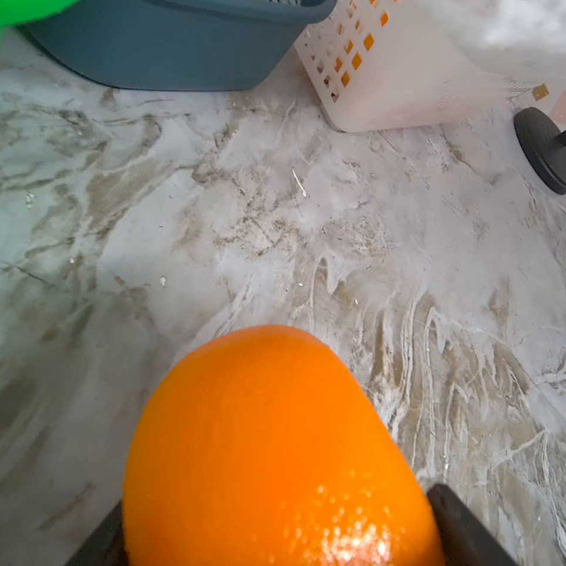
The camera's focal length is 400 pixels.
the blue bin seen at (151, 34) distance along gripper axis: 4.8 inches
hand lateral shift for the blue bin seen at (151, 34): Left: 2.1 inches
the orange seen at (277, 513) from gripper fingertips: 1.3 inches
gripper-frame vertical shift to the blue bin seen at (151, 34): Up: 3.9 inches
